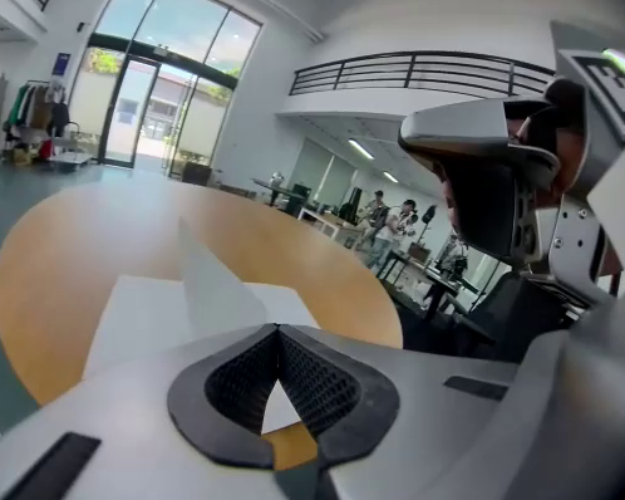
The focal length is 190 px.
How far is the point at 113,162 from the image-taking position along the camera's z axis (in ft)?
7.08

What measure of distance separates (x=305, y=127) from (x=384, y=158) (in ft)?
7.59

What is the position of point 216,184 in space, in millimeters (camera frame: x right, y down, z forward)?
(-2021, -1413, 3551)

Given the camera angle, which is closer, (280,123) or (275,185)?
(275,185)

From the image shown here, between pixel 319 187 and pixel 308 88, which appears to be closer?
pixel 308 88

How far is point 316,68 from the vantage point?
9.991 ft

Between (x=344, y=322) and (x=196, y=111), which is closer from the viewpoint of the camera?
(x=344, y=322)

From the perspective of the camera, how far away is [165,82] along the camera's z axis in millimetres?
2076

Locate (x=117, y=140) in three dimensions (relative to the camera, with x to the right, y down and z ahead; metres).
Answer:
(-3.543, -2.041, 2.022)

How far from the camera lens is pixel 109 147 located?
6.495ft

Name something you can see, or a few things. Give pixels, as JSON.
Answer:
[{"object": "upright leaf", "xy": [205, 277]}]

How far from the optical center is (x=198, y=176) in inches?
127.03

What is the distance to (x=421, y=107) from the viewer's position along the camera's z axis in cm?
195.0

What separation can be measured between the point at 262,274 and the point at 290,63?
5.24m

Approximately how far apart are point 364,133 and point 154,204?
4.53 meters

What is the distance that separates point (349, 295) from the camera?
434 mm

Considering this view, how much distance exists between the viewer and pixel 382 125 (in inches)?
121.57

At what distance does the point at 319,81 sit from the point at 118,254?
4594 millimetres
